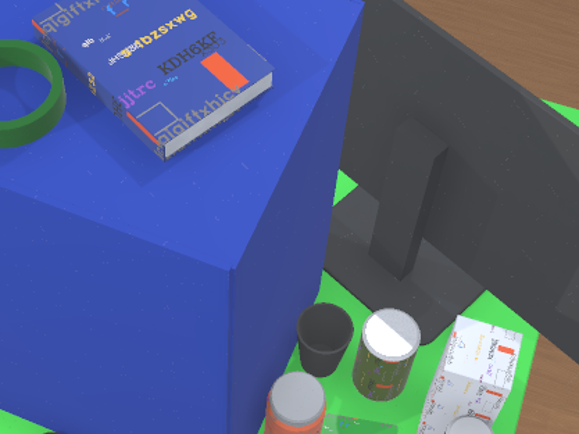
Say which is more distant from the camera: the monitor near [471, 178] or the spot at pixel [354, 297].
spot at pixel [354, 297]
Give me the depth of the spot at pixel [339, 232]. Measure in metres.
1.47
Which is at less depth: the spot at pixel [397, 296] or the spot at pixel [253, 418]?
spot at pixel [253, 418]
